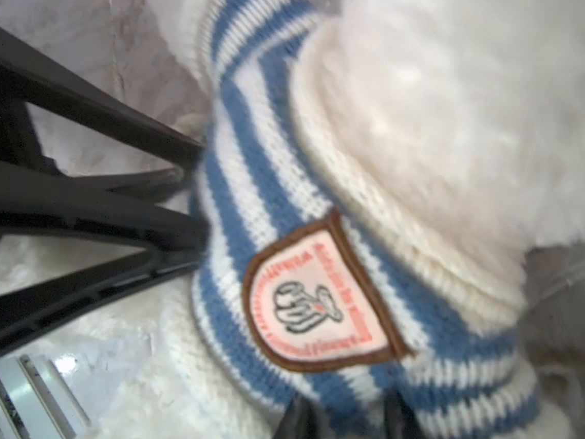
### Camera-to-point 53,372 range?
around 10.2 inches

### closer one? point 427,252 / point 246,65
point 427,252

### Judging from the image, how far is point 570,102 from point 446,148?
around 0.8 inches

### Quick one: depth of point 446,148?
around 2.5 inches

### Kindly provide the distance between point 93,287 and point 127,351.
around 5.5 inches

### As seen in the photo, which lies farther from the camera: point 570,102 or point 127,351?
point 127,351

### How far back from the lens is point 93,287?
around 4.1 inches

### Estimate how far point 246,65 lies from point 427,252 in the physical scene.
around 2.8 inches

